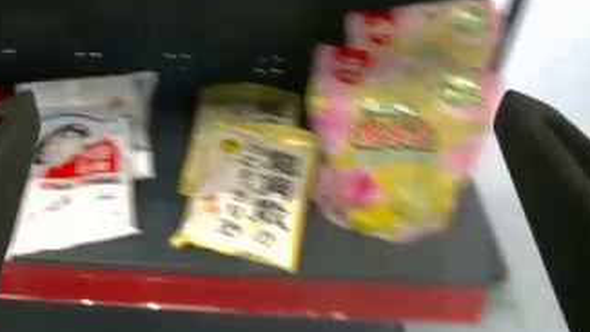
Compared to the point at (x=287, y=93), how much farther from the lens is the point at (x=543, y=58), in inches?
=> 39 inches.
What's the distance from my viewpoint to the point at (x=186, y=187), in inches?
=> 28 inches.
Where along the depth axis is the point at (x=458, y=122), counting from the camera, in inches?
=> 23 inches.
